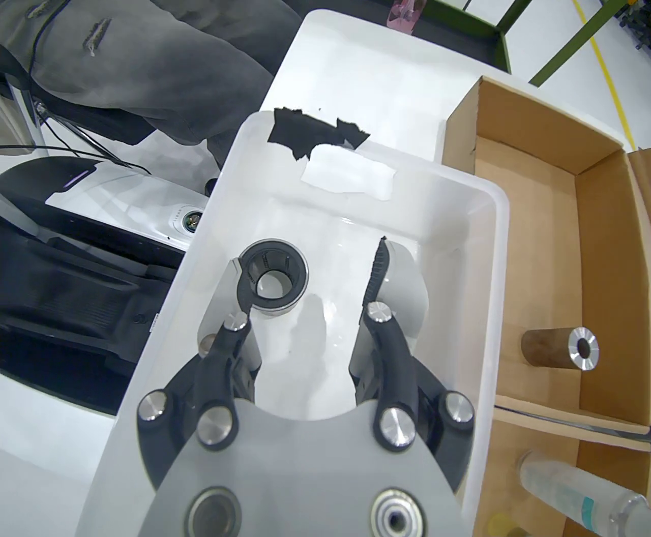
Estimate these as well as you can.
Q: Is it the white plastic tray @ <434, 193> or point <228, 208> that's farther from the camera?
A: white plastic tray @ <434, 193>
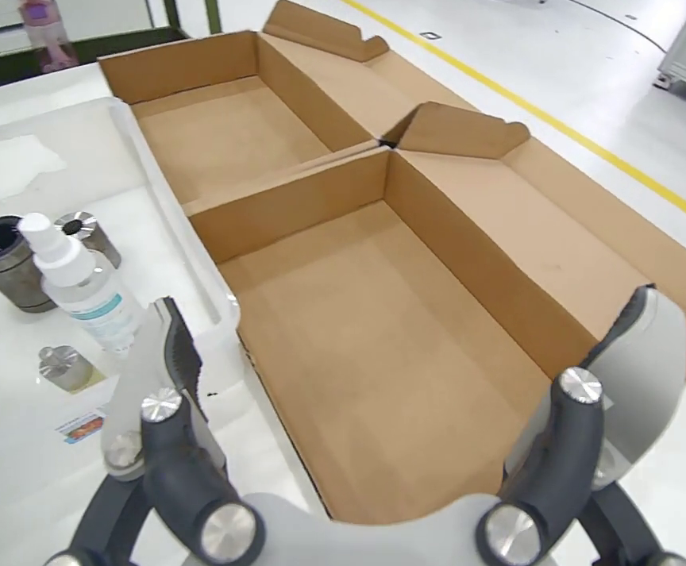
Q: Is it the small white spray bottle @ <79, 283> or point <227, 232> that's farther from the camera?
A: point <227, 232>
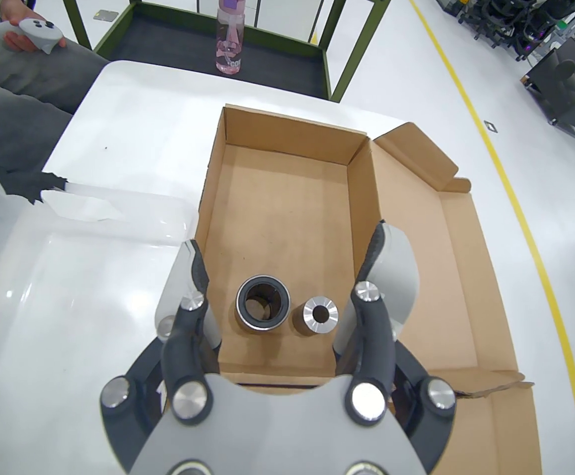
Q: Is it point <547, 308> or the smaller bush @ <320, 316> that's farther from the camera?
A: point <547, 308>
